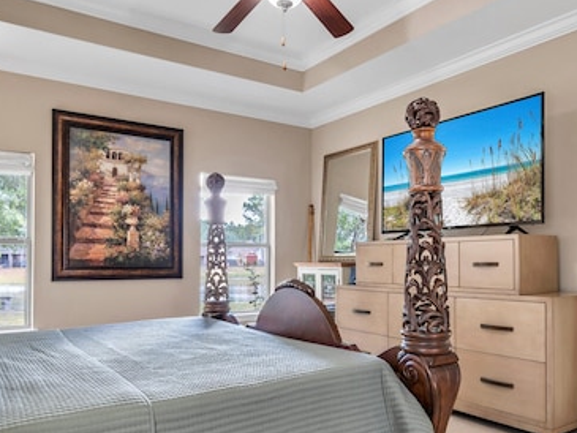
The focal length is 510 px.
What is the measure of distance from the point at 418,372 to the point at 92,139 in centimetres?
359

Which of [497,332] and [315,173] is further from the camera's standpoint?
[315,173]

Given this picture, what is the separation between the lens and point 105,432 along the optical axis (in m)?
1.25

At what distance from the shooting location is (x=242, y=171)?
5.22 meters

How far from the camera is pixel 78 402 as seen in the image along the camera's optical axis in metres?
1.35

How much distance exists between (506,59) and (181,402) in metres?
3.43

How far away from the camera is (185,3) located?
12.8 feet

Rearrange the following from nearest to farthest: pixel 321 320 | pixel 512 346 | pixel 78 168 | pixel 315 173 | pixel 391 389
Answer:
pixel 391 389 → pixel 321 320 → pixel 512 346 → pixel 78 168 → pixel 315 173

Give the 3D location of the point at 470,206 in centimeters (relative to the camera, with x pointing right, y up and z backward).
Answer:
(138, 7, -377)

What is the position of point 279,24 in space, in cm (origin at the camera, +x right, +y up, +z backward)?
(-6, 148, -416)

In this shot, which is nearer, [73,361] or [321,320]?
[73,361]

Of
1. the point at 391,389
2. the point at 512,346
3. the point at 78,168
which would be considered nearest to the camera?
the point at 391,389

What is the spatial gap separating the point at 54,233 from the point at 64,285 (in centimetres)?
43

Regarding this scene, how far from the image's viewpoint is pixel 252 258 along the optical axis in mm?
5299

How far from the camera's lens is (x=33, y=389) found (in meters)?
1.51

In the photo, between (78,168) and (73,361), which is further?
(78,168)

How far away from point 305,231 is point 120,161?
6.58 ft

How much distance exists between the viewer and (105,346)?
2300 millimetres

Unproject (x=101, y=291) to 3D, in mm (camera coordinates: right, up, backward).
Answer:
(-1581, -657, -4360)

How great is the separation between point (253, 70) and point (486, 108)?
2.00 meters

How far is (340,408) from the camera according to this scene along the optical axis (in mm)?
1669

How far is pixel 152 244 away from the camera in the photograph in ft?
15.2

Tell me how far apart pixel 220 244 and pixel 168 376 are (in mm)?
1939
